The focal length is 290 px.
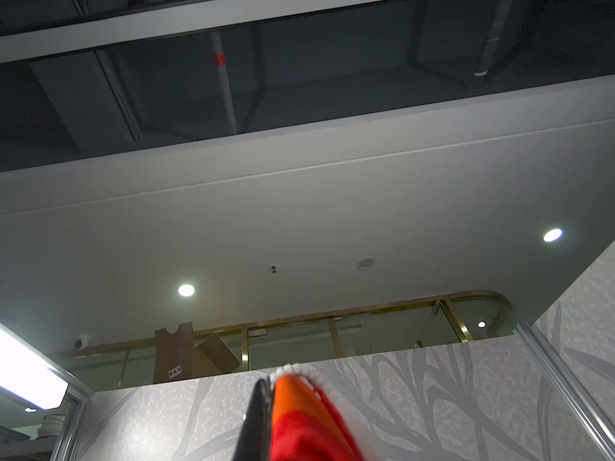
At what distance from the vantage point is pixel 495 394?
65.8cm

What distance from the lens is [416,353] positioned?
710 millimetres

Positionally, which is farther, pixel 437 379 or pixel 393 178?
pixel 393 178

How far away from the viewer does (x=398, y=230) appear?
2.115 meters

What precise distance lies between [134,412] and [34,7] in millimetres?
1751

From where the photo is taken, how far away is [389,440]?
1.949 feet

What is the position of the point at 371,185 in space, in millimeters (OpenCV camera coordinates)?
(371, -256, 1801)

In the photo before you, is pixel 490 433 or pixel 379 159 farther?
pixel 379 159

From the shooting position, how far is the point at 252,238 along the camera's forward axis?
1.896 m

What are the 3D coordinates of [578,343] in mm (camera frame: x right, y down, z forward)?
(516, 203, 637)

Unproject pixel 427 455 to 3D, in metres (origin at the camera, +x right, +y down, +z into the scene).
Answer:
(0.220, 0.395, 0.582)

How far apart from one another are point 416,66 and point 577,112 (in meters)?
1.018

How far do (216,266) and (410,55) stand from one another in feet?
6.887

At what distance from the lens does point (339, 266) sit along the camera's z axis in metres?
2.273

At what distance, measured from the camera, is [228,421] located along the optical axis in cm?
60.4

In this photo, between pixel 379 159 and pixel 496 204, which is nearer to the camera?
pixel 379 159

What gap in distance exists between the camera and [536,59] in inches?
87.30

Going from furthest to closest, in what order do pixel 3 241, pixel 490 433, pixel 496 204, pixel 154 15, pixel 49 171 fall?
pixel 496 204, pixel 3 241, pixel 49 171, pixel 154 15, pixel 490 433

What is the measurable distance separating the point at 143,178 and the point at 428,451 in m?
1.567

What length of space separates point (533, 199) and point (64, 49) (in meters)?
2.734

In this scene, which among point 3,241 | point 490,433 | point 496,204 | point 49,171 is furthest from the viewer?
point 496,204

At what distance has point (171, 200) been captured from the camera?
1579 millimetres

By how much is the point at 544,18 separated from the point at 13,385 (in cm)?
336.5
